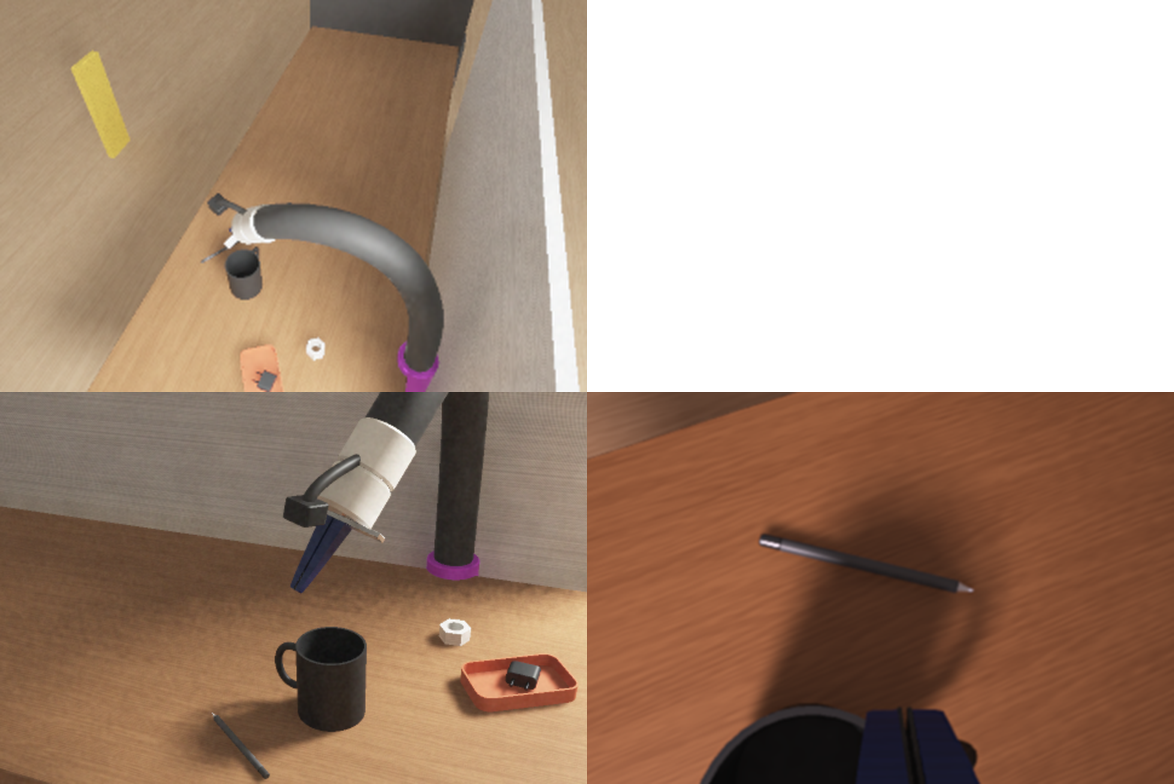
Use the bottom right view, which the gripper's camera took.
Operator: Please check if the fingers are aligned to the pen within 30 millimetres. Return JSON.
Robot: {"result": false}
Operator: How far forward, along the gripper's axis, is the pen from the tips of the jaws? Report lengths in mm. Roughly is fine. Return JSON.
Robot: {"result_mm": 186}
